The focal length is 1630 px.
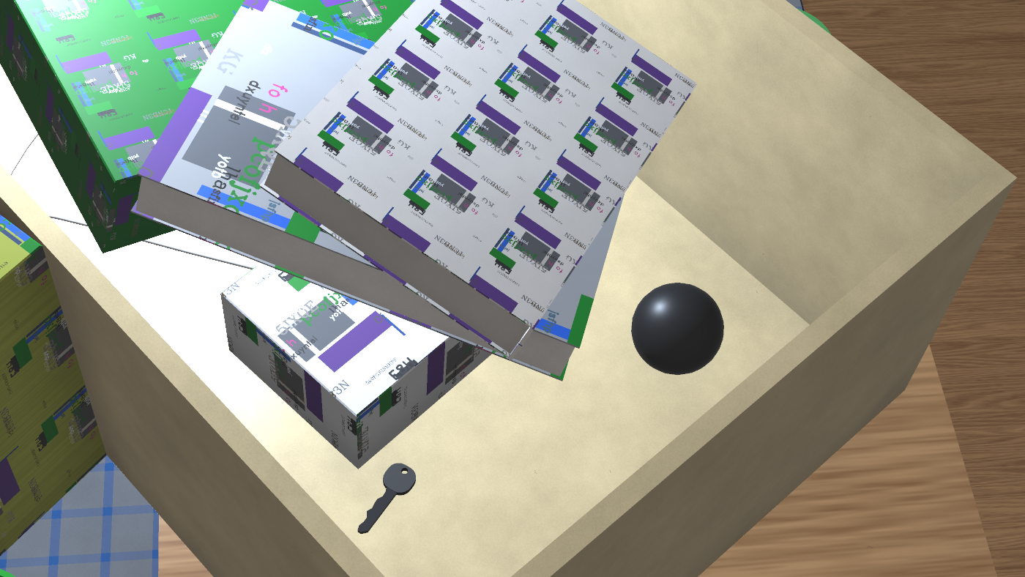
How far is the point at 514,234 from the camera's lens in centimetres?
81.1

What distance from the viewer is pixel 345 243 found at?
80.4cm

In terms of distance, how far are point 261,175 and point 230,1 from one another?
0.538ft

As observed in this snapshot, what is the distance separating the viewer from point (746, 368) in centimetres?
102.3

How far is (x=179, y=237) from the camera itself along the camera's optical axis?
105.1 cm

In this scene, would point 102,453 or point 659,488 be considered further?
point 102,453

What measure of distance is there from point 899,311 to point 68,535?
1.585 ft

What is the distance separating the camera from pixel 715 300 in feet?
3.446

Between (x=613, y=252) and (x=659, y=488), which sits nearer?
(x=659, y=488)

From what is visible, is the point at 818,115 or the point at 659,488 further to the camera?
the point at 818,115

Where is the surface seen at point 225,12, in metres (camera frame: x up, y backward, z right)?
(0.159, -0.937, -0.165)

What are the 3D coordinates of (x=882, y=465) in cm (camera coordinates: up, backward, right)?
(-10.8, -99.5, 22.6)

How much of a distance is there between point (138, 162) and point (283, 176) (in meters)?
0.112

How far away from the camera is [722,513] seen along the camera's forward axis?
2.878 feet

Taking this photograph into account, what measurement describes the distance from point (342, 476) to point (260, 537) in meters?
0.182

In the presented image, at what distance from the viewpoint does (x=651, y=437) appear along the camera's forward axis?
0.992 metres

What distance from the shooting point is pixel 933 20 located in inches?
86.84
